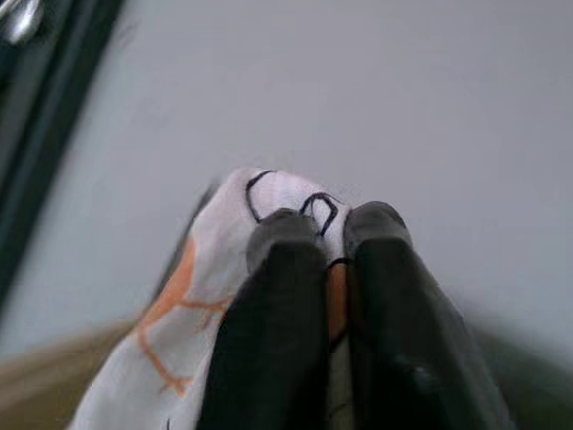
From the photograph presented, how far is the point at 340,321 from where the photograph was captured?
0.251ft

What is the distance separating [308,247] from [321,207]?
0.084 feet

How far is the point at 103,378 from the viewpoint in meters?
0.097

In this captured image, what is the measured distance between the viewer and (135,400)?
9.6 cm

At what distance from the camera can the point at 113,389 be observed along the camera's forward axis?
0.314 feet

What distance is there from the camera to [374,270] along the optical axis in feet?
0.232

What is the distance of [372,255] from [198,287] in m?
0.045

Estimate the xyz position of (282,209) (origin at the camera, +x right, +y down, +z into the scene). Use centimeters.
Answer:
(-0.1, -0.1, 9.7)

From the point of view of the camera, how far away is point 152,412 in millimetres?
96

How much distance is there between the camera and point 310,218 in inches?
3.68

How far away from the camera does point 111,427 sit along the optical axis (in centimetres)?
9.5

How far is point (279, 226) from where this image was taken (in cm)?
8.6

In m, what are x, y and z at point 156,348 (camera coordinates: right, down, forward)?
(-0.029, 0.030, 0.098)

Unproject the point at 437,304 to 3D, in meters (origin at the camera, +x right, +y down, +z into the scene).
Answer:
(0.023, 0.014, 0.065)
